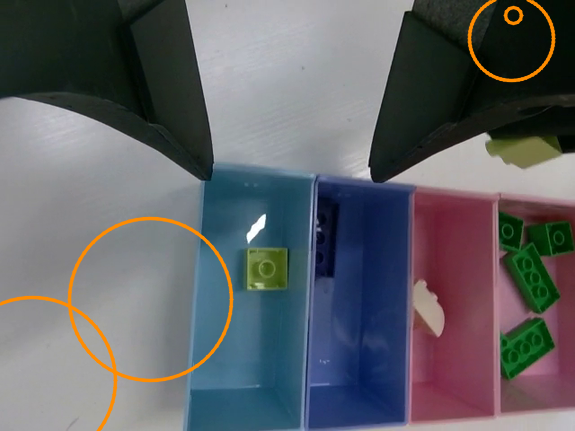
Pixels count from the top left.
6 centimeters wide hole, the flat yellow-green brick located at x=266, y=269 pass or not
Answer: Yes
